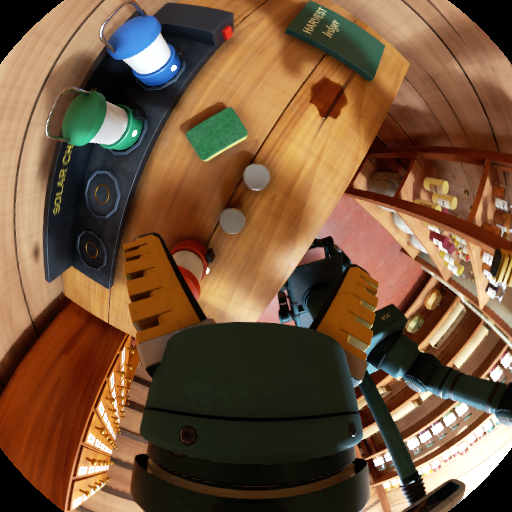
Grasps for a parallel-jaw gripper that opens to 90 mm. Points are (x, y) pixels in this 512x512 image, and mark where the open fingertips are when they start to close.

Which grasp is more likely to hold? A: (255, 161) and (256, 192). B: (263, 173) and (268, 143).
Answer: A

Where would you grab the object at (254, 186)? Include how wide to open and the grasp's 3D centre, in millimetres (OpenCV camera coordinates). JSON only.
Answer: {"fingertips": [[253, 194], [256, 159]], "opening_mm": 67, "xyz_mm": [-2, -146, 337]}

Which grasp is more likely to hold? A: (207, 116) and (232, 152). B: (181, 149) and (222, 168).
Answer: A

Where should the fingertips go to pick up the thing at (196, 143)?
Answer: [[206, 117], [229, 154]]

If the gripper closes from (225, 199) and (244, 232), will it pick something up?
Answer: Yes

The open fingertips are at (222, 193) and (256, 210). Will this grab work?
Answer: No

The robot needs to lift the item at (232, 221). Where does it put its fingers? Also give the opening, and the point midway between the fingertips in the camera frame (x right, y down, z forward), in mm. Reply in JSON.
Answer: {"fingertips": [[215, 215], [249, 219]], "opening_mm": 68, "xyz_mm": [-45, -74, 364]}

